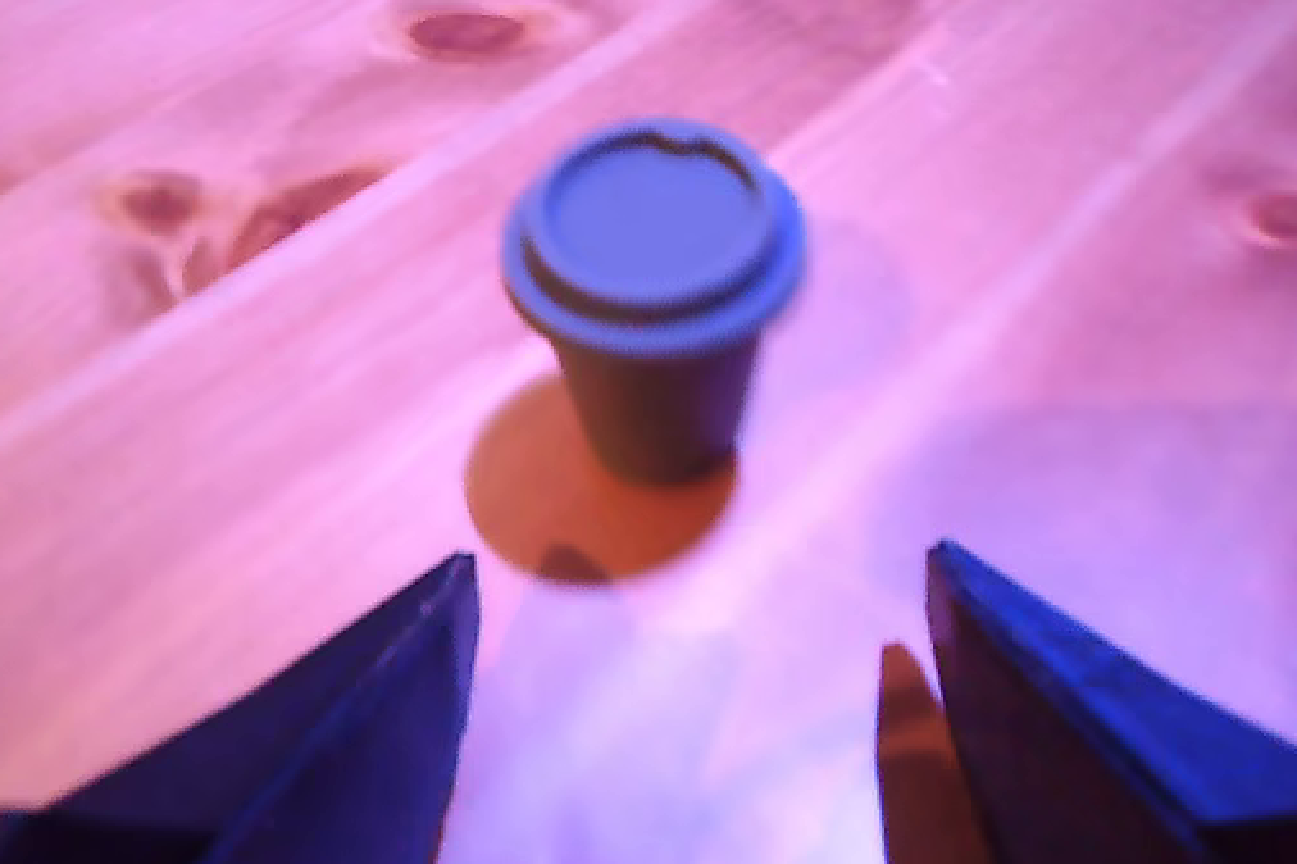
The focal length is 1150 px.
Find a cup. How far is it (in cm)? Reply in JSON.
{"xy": [652, 255], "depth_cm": 12.9}
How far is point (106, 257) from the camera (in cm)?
19.2
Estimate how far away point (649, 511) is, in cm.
15.6
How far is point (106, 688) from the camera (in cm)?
14.2
